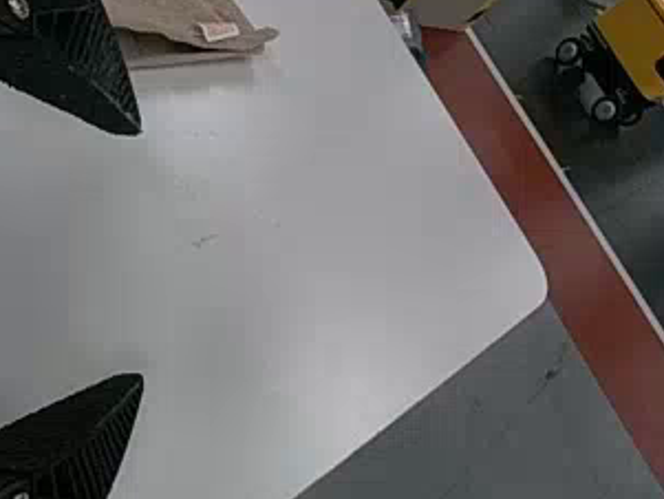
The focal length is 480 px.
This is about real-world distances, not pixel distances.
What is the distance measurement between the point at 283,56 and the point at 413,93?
0.149 m

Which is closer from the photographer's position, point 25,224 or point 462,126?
point 25,224

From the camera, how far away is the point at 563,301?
2.142 m

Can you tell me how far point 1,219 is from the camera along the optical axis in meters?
0.211

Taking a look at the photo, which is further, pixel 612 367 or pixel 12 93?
pixel 612 367

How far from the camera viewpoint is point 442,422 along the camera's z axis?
1446 millimetres

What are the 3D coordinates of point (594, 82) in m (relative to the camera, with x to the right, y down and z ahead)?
(2.129, -1.352, 3.866)

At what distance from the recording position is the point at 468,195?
1.465ft

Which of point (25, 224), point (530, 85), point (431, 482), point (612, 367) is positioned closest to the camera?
point (25, 224)

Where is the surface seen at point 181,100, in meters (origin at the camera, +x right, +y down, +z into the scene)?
(-0.095, -0.094, 0.301)

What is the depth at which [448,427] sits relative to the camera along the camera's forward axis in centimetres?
145.2

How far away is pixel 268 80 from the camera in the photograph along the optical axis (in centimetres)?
35.6

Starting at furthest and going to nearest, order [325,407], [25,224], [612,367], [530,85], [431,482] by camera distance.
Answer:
[530,85]
[612,367]
[431,482]
[325,407]
[25,224]

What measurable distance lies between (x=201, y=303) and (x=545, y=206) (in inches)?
99.61

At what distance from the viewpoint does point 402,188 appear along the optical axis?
0.392 m

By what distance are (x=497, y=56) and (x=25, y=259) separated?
3335mm

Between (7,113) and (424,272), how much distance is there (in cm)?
27.5

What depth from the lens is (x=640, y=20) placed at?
10.618 ft

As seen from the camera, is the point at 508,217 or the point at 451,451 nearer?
the point at 508,217

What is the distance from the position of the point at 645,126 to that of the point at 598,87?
2.953ft

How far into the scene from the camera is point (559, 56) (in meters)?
3.642

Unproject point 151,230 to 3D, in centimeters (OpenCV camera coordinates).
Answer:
(-9.4, -1.0, 24.9)

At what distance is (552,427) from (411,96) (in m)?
1.651
